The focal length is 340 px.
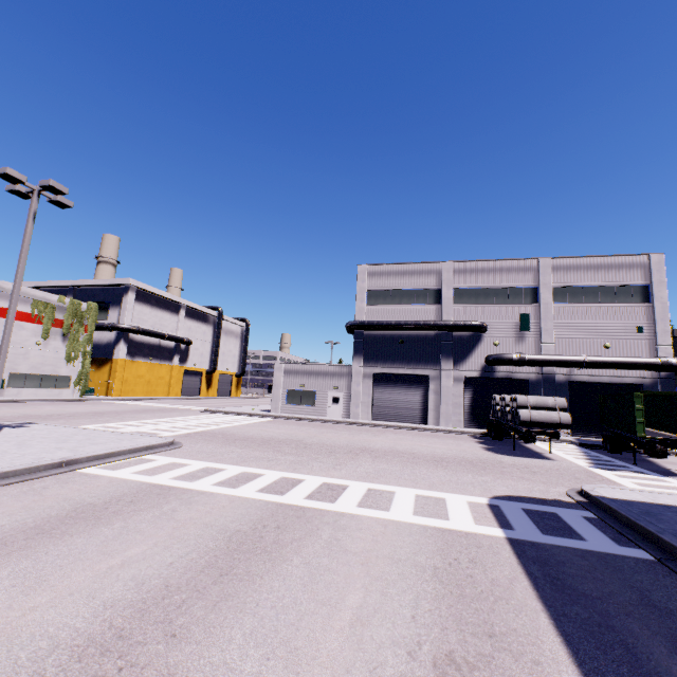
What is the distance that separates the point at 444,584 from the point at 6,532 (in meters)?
7.64

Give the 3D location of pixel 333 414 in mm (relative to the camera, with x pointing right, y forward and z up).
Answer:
(-450, 31984, -7147)

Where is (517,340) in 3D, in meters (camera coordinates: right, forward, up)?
(15.34, 28.95, -0.14)

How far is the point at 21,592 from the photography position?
444 centimetres

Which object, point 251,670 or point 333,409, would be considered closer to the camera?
point 251,670

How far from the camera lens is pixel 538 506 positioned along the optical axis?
944 centimetres

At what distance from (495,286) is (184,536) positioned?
99.5ft

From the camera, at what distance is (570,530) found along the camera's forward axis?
7766mm

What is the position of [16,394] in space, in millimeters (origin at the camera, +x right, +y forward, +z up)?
(-31669, 33281, -5460)

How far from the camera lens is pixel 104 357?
149 feet

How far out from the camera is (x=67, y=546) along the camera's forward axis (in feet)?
18.7

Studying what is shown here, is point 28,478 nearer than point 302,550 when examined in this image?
No

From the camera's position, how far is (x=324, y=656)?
3.69 m

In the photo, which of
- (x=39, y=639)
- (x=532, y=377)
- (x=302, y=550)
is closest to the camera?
(x=39, y=639)

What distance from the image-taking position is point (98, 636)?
3779mm

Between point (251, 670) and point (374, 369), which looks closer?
point (251, 670)

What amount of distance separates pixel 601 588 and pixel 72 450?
14.9 m

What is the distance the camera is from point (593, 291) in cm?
2820

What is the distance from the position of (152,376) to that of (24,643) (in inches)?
2069

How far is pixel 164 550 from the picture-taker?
576 cm

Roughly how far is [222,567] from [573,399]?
3050 cm

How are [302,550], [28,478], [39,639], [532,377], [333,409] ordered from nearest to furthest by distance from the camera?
[39,639] → [302,550] → [28,478] → [532,377] → [333,409]

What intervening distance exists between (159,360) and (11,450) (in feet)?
142
